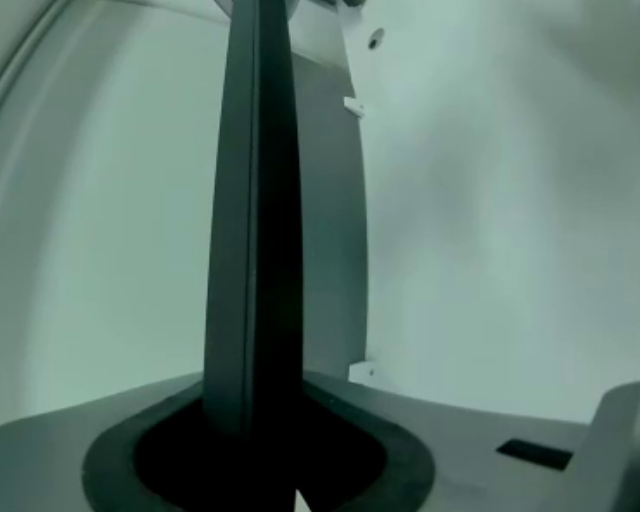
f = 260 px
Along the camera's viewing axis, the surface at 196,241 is 57.4cm out.
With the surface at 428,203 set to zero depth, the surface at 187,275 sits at 10.6cm.
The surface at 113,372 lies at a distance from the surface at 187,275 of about 28.8cm.
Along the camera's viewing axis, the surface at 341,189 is 54.5cm out.
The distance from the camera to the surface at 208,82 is 64.7cm.
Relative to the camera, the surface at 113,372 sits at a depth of 43.5cm.
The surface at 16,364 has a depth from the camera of 30.6cm.
